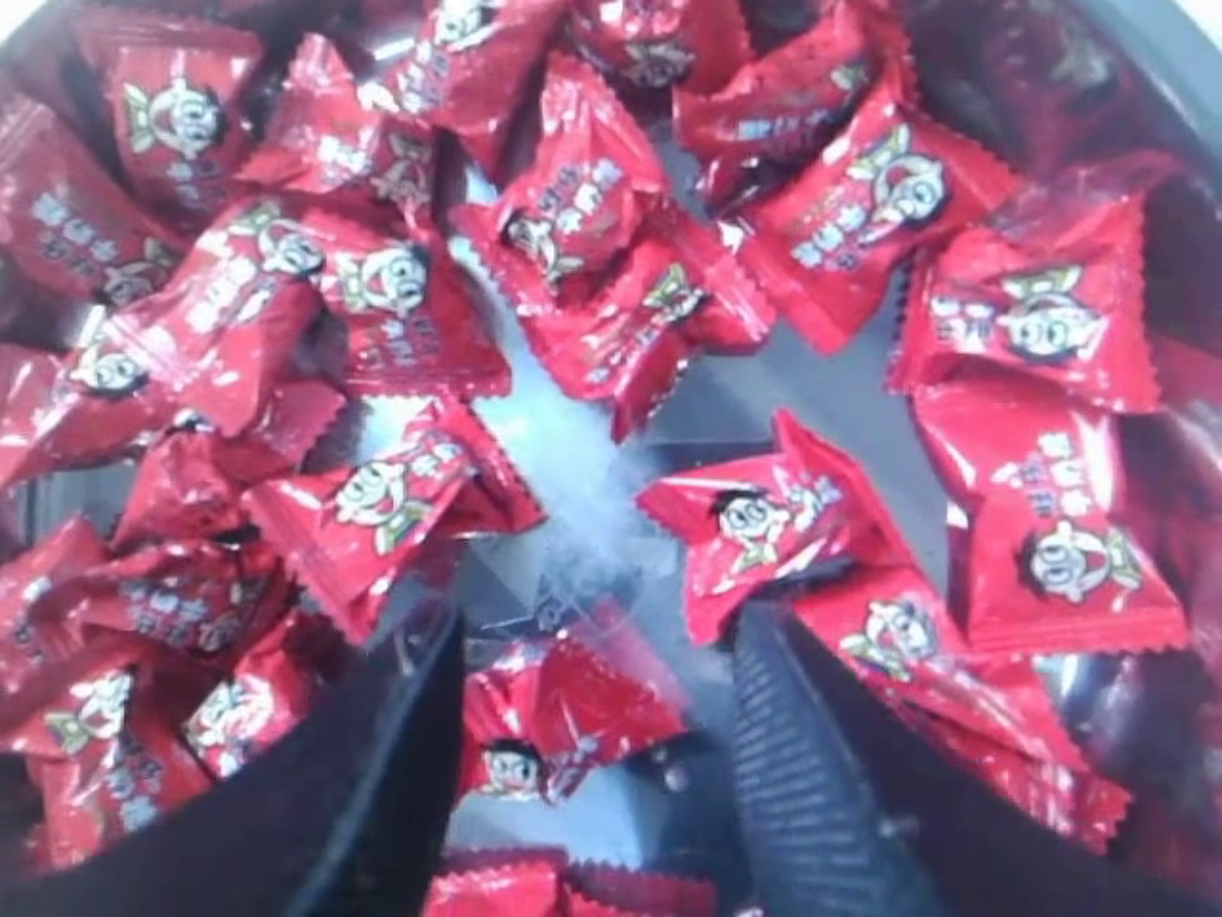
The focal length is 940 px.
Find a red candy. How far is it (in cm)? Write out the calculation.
Position in the image: (757, 520)
Endpoints: (688, 550), (866, 475)
Size in pixels = √((866 - 688)² + (550 - 475)²) = 193 px
Real size ≈ 3.1 cm
Depth = focal length × real size / size in pixels = 940 × 3.1 / 193 = 15.1 cm
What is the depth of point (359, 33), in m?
0.16
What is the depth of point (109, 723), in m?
0.15
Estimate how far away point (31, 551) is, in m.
0.16
